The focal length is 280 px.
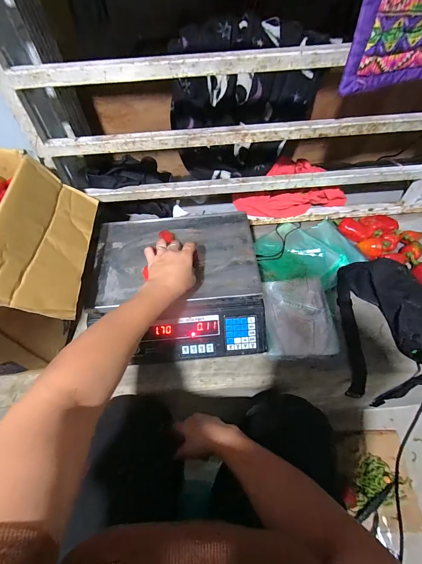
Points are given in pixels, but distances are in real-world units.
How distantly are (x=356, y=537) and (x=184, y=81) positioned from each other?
0.781m

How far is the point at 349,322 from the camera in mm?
584

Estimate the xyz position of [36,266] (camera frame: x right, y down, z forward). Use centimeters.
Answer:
(-27.1, -2.5, 43.2)

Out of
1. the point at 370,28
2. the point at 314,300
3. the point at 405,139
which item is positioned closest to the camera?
the point at 370,28

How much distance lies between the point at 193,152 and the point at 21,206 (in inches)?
15.32

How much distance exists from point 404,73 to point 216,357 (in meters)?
0.590

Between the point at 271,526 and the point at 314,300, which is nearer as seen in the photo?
the point at 271,526

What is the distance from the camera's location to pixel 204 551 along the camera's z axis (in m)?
0.224

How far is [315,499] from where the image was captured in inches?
13.23

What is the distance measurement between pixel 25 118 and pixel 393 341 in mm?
805

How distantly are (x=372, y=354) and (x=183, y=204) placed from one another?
22.20 inches

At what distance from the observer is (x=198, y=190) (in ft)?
2.123

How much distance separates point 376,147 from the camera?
80.6 cm

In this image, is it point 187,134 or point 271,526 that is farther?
point 187,134

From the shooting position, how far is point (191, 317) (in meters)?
0.520

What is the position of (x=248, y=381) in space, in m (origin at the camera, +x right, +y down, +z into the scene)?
(0.071, 0.189, 0.538)

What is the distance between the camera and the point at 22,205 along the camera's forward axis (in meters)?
0.437

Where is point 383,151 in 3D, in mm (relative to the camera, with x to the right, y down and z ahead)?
(491, -372, 795)

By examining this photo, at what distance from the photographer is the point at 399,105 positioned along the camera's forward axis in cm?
81.9

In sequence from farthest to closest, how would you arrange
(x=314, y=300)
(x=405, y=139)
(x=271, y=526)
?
1. (x=405, y=139)
2. (x=314, y=300)
3. (x=271, y=526)

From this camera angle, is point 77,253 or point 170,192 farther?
point 170,192

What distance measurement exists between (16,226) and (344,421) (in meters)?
0.841

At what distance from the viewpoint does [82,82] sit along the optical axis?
0.446 meters
